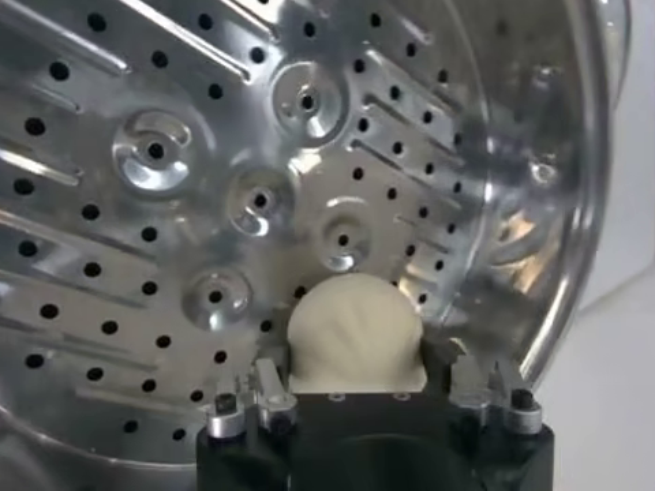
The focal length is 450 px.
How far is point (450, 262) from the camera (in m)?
0.274
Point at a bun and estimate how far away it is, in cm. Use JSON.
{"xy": [352, 337], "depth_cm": 22.4}
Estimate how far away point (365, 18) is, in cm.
21.4
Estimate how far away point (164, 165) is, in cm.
19.3
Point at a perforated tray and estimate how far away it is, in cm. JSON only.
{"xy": [172, 194], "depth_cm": 19.8}
